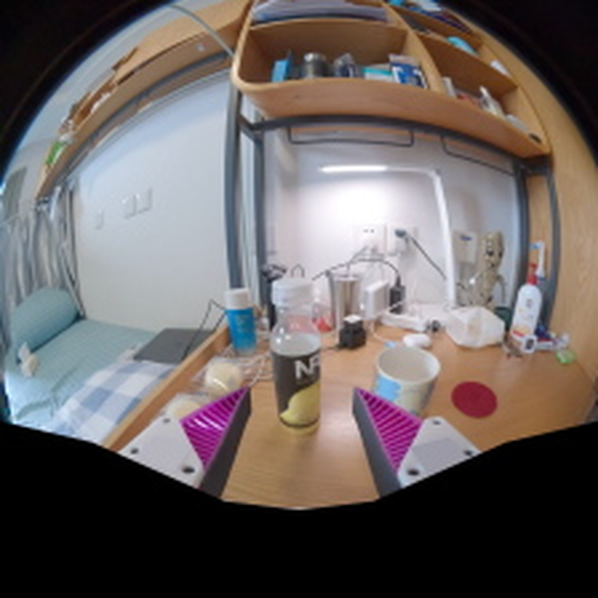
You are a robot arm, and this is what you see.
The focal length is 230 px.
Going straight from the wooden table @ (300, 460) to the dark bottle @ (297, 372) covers 4.7 inches.
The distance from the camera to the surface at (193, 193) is 29.1 inches.
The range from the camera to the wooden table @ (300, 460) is 9.4 inches.
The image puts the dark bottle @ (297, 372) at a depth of 10.2 inches.
